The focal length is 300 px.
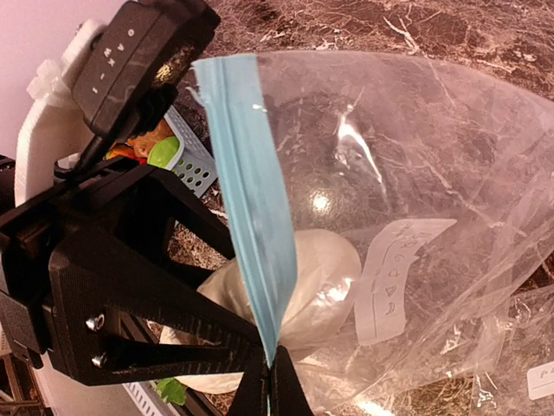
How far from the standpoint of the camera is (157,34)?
68mm

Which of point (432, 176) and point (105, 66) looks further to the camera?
point (432, 176)

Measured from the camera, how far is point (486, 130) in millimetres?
229

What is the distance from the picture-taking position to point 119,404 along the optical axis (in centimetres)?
37.6

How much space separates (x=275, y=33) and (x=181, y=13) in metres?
0.405

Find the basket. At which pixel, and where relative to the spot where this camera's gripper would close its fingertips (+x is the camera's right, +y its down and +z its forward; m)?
(197,165), offset (-0.084, -0.102, 0.246)

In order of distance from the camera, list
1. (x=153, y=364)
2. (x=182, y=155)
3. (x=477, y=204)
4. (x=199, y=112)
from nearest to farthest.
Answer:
(x=153, y=364)
(x=477, y=204)
(x=182, y=155)
(x=199, y=112)

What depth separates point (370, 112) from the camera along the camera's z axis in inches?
11.47

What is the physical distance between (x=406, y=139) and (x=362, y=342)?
197mm

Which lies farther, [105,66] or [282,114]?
[282,114]

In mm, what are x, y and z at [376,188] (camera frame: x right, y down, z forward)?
(103, -19, 271)

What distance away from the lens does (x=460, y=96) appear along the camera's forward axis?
0.248 m

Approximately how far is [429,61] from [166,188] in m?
0.313

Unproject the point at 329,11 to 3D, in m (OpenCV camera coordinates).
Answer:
(0.089, -0.291, 0.367)

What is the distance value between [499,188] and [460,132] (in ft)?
0.221

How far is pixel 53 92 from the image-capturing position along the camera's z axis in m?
0.070

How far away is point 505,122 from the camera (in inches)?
8.63

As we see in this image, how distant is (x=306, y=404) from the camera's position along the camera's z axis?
0.061 m
